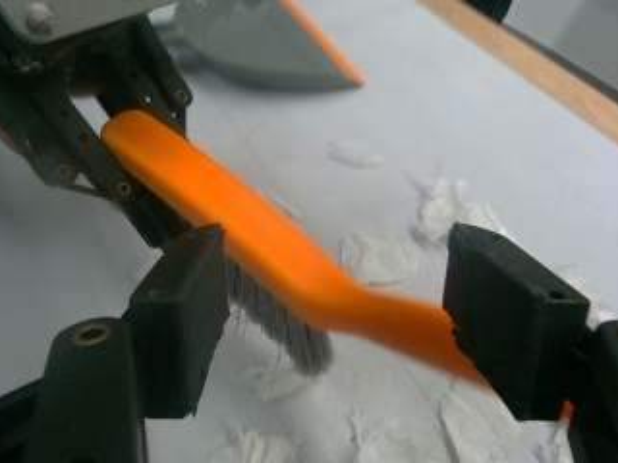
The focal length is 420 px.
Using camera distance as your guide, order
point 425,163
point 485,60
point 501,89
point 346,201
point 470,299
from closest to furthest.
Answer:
1. point 470,299
2. point 346,201
3. point 425,163
4. point 501,89
5. point 485,60

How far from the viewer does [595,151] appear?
366 mm

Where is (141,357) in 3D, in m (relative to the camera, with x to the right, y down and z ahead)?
(-0.028, 0.022, 0.070)

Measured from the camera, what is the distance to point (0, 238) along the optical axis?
26.0 centimetres

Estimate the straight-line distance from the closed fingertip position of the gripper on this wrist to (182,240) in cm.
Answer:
4.0

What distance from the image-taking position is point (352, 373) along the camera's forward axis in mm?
231

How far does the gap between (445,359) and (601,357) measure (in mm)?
59

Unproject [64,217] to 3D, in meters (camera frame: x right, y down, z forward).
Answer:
(-0.163, -0.010, 0.274)

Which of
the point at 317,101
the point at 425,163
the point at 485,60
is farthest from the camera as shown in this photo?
the point at 485,60

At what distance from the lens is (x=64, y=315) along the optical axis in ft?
0.769

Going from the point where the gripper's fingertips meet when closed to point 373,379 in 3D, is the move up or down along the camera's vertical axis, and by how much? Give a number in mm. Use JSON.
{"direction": "down", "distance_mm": 73}

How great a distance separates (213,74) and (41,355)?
0.273m

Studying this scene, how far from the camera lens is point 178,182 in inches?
6.29

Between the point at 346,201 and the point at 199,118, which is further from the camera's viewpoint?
the point at 199,118

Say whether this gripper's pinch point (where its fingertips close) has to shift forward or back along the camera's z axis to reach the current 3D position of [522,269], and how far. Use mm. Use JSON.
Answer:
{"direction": "back", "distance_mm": 32}

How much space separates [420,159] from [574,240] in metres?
0.125

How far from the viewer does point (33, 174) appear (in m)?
0.292

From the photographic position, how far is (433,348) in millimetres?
122

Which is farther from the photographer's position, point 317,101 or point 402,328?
point 317,101

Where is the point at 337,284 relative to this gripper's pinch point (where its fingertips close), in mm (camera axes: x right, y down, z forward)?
(4, 10, 33)

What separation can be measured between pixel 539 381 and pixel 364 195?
24.3 cm

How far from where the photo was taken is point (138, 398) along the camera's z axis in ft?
0.183

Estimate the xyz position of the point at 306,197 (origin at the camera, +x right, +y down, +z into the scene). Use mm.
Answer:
(-2, -25, 306)

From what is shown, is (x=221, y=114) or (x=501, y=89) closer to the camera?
(x=221, y=114)

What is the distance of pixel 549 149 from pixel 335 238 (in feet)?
0.708

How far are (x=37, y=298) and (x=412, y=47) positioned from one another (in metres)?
0.410

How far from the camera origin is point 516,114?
389 mm
